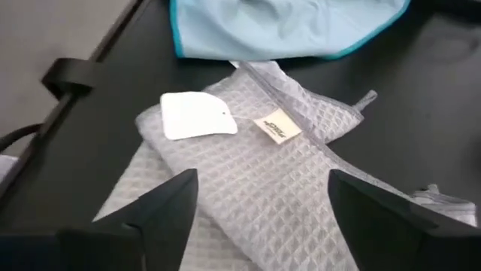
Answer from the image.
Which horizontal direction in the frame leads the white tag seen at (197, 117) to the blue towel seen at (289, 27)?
right
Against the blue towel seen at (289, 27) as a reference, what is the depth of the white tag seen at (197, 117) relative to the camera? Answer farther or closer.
closer
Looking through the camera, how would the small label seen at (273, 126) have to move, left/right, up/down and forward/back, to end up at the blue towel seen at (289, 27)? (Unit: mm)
right 27mm, then up 106mm, then forward 78mm
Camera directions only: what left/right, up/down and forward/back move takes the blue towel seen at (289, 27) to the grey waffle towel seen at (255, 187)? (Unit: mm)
left 41mm, then down 145mm, then back 103mm
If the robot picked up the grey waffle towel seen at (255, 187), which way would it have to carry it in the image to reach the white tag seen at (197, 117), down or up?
up
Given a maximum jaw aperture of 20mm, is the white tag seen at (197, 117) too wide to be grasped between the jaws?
yes
